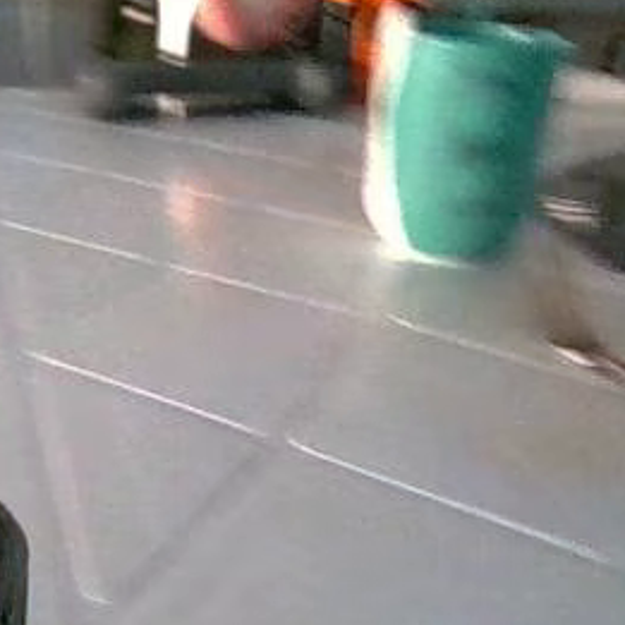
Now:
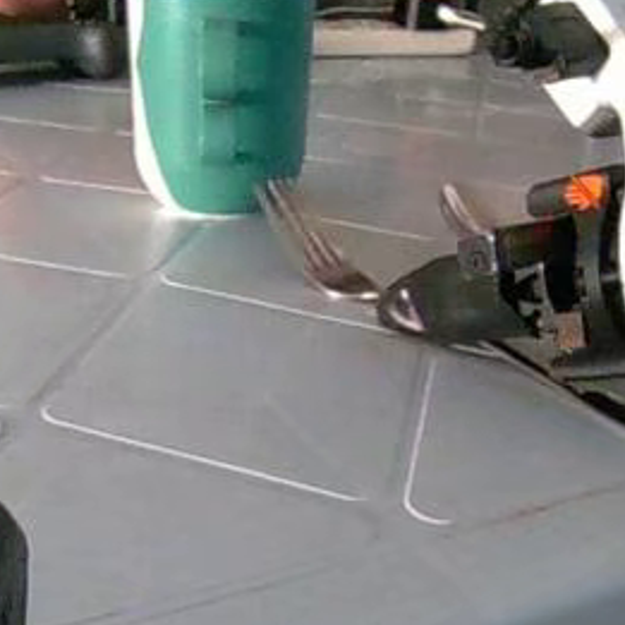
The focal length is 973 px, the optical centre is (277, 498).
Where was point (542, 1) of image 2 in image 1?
moved
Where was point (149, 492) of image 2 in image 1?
[401, 530]
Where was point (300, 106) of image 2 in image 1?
[537, 158]
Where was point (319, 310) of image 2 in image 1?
[548, 363]
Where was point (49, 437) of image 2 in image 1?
[301, 465]
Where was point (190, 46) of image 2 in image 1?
[446, 97]
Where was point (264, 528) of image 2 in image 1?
[517, 579]
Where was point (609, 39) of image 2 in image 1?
moved
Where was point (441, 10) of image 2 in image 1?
out of view
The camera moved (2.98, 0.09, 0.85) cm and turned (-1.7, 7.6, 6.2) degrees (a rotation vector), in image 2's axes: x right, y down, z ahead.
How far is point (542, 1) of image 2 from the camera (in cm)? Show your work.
In image 1: it moved, so can't triangulate
Depth ~ 24.5 cm
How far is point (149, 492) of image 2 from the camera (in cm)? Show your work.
In image 1: (401, 530)
Lens distortion: small
Without the rotation = (401, 530) rotated by (1.7, -7.6, -6.2) degrees = (273, 494)
Disparity in x = 273 - 149 = 124 px
Pixels from centre = 273 - 277 = -4 px
Depth = (focal length * move right - pixels from centre * move ahead) / disparity = (973 * 2.98 - (-4) * 0.85) / 124 = (2899.54 - (-3.4)) / 124 = 2902.94 / 124 = 23.4 cm
